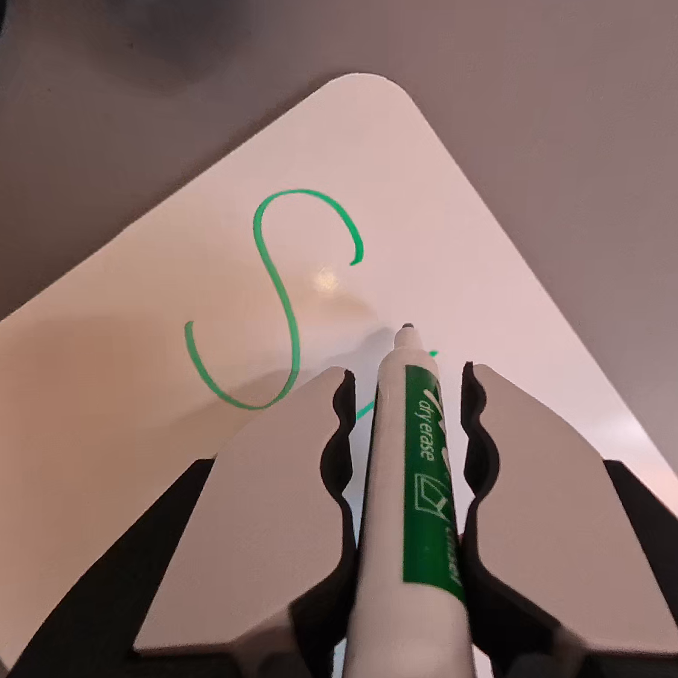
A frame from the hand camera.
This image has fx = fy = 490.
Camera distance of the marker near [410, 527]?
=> Approx. 2.9 inches.
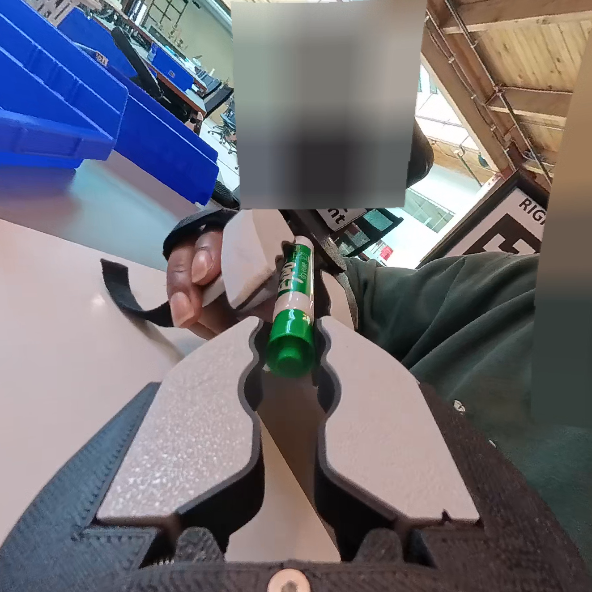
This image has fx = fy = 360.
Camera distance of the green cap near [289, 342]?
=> Approx. 4.8 inches.
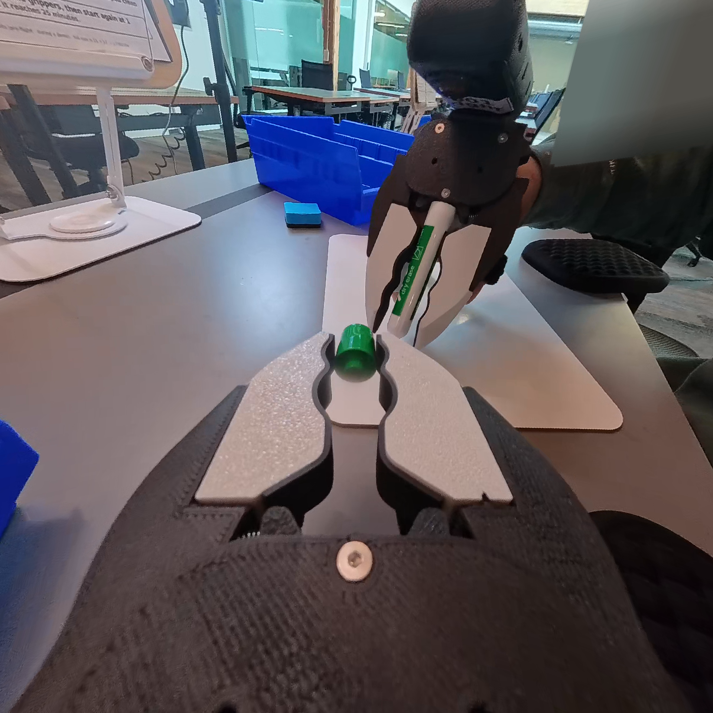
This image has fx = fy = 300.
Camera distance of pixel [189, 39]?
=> Approx. 160.8 inches.
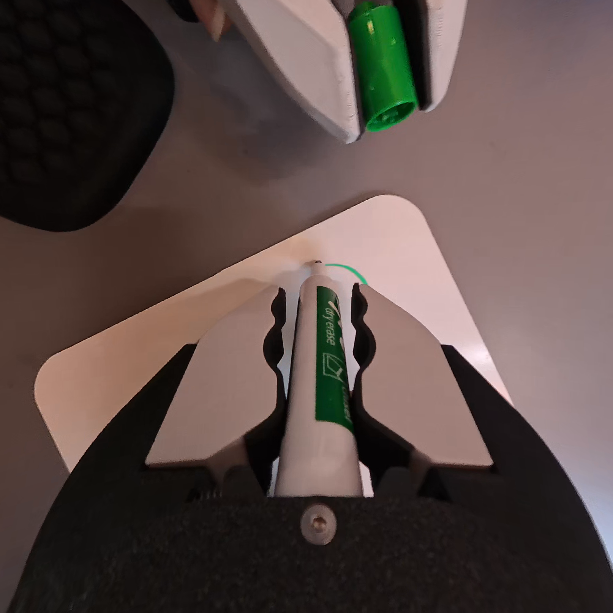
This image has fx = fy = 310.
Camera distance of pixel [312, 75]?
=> Approx. 3.2 inches.
